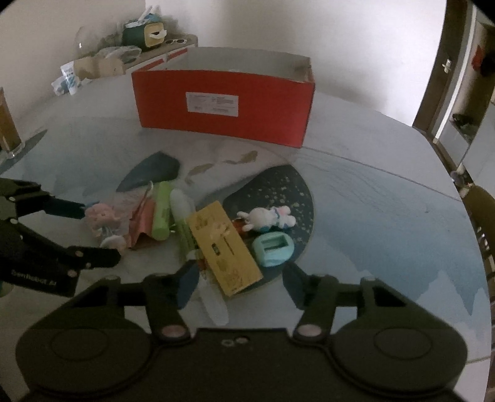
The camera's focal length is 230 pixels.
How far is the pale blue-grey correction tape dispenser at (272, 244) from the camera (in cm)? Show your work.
Physical size ≈ 2.9 cm
Edges: (269, 232), (277, 264)
Apparent size = √((277 - 269)² + (264 - 232)²) = 33 px
Distance = focal length × physical size / apparent size = 230 × 2.9 / 33 = 20.2 cm
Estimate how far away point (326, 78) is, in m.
0.979
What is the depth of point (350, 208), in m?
0.253
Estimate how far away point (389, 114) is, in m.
0.978
